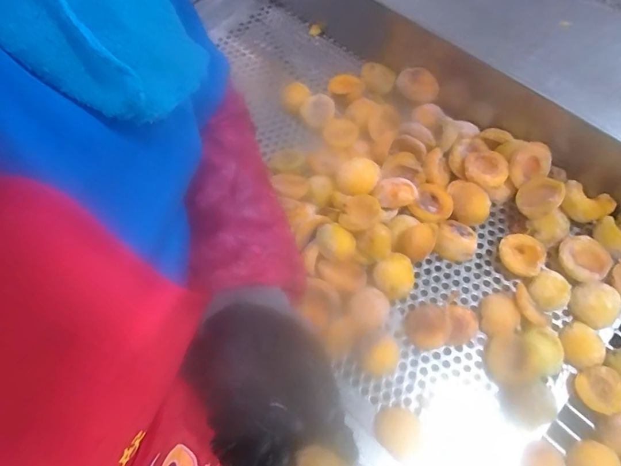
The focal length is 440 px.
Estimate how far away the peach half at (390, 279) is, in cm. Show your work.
Opposite edges: (393, 252), (393, 300)
Actual span ≈ 6.2 cm
Span in pixels = 300 - 252 = 48 px
Depth = focal length × actual span / span in pixels = 440 × 6.2 / 48 = 56.8 cm
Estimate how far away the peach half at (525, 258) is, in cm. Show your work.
Opposite edges: (498, 255), (546, 255)
Actual span ≈ 6.4 cm
Span in pixels = 546 - 498 = 48 px
Depth = focal length × actual span / span in pixels = 440 × 6.4 / 48 = 58.7 cm
